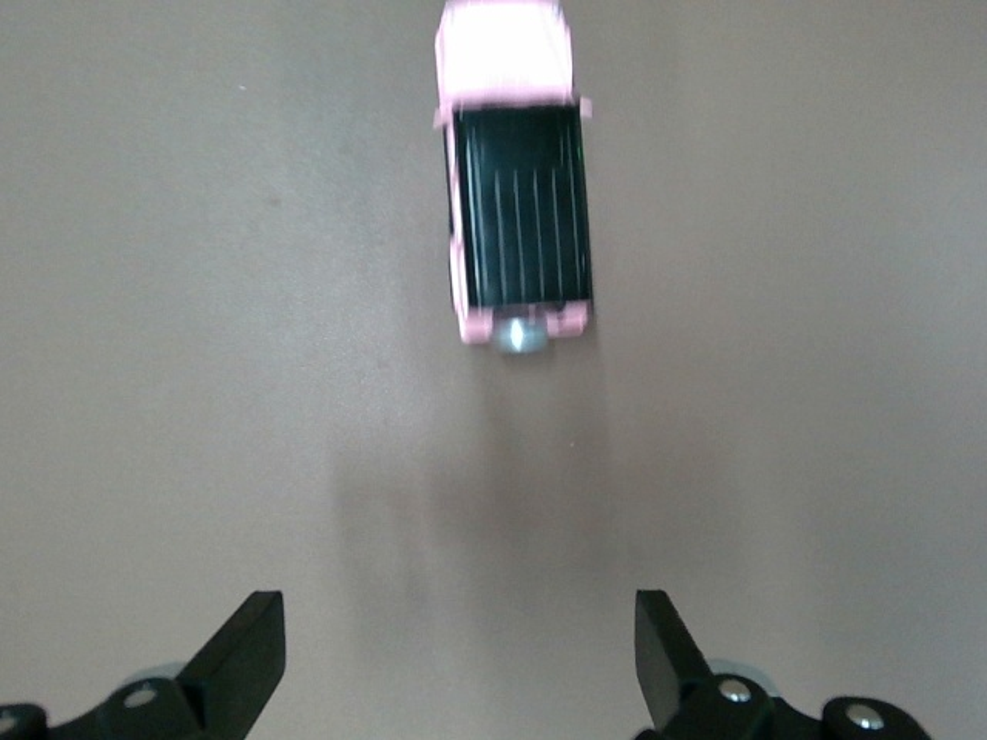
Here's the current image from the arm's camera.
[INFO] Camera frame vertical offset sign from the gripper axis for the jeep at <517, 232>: Up
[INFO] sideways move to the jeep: Right 1.7 centimeters
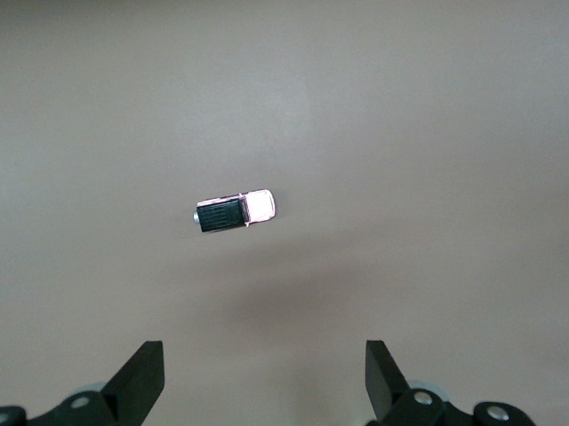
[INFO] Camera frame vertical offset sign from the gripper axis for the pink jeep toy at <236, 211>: Up
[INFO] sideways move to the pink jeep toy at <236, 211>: Left 7.2 centimeters
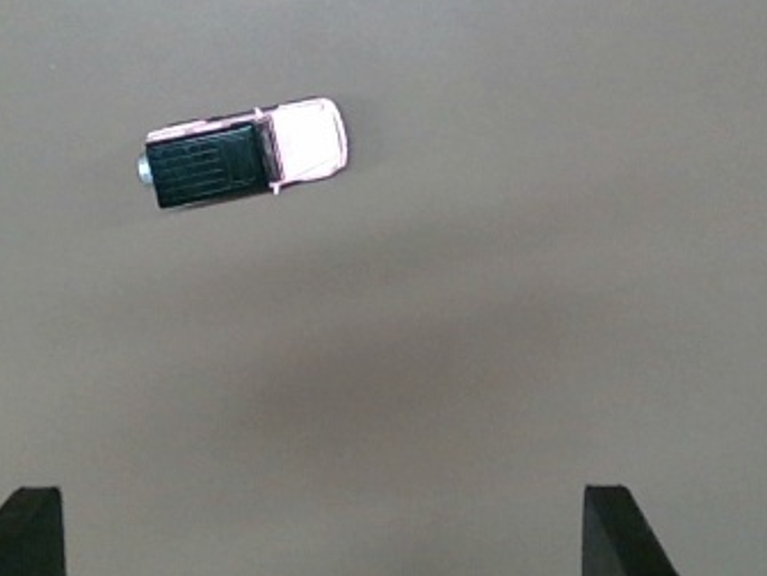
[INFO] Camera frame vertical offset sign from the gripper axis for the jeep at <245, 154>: Up
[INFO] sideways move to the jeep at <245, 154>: Left 7.6 centimeters
